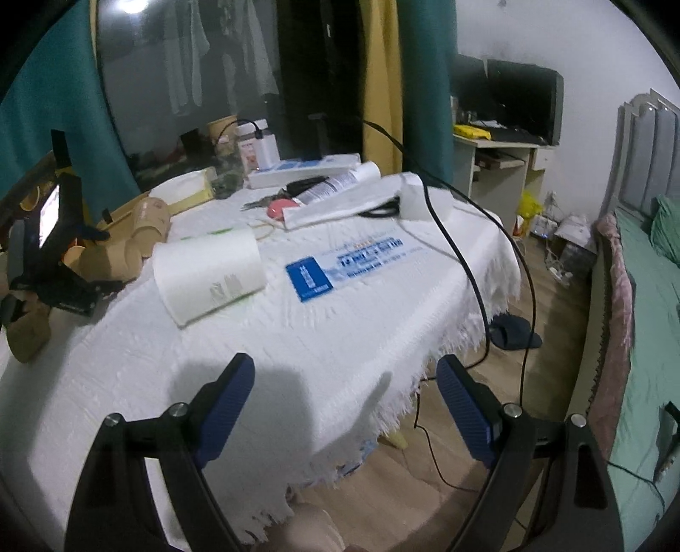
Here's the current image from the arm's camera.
Pixel (511,257) sits deeper in the scene than pixel (174,350), by 4 inches.
Straight-line distance, pixel (306,333) to pixel (511,257): 11 inches.
The distance from pixel (509,375) to pixel (332,237) is 37 inches.
In this image, the depth of pixel (467,475) is roughly 23 inches.
Pixel (306,333) lies at roughly 7 inches from the camera.
Pixel (273,446) is at a depth of 5 inches.
